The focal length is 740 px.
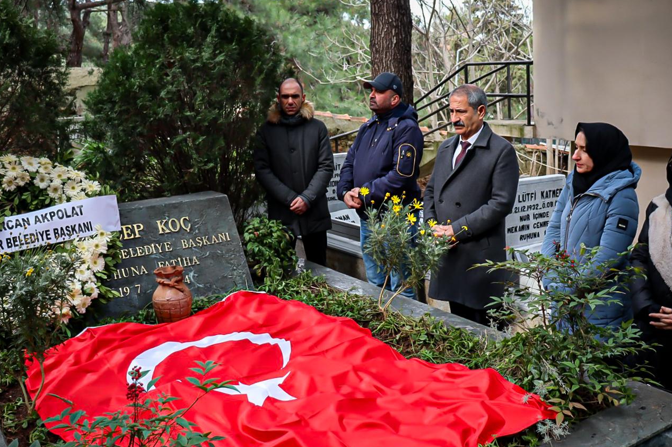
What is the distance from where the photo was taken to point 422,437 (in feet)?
10.3

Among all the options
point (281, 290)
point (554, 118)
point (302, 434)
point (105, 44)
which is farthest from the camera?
point (105, 44)

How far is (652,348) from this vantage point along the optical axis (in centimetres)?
346

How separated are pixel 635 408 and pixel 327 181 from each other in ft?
9.63

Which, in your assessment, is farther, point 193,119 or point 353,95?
point 353,95

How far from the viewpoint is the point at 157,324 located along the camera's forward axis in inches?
183

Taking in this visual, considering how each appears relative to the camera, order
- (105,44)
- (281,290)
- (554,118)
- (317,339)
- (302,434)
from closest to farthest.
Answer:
(302,434) → (317,339) → (281,290) → (554,118) → (105,44)

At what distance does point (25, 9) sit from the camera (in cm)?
794

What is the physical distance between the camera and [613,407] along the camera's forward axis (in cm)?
340

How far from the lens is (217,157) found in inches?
233

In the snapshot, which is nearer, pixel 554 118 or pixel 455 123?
pixel 455 123

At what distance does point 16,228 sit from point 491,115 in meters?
15.1

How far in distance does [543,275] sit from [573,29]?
689 centimetres

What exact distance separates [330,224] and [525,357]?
260cm

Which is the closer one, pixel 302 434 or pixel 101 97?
pixel 302 434

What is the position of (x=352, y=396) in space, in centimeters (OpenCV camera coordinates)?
(8, 83, 353)

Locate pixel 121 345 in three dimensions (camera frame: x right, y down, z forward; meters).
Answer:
(-1.27, 0.72, 4.32)

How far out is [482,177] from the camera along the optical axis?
473 centimetres

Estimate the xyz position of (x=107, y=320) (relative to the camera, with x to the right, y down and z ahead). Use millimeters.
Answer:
(-1537, 651, 4910)

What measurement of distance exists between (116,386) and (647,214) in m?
2.90

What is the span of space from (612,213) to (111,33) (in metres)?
15.3

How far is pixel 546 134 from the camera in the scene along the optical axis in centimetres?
1033

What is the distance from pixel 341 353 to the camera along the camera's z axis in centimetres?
407
